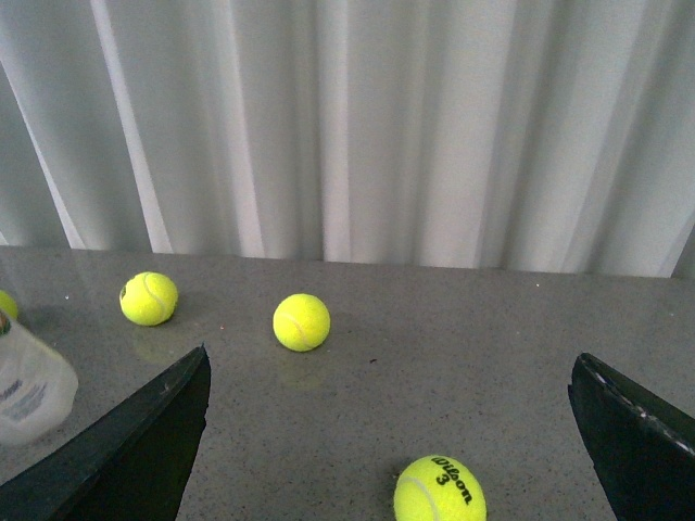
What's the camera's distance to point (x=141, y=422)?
2.9 inches
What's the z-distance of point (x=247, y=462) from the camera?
15.5 inches
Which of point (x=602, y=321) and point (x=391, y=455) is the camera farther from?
Point (x=602, y=321)
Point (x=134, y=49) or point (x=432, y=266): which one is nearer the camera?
Point (x=134, y=49)
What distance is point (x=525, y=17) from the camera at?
21.0 inches
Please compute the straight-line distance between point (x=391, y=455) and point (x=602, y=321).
14.6 inches
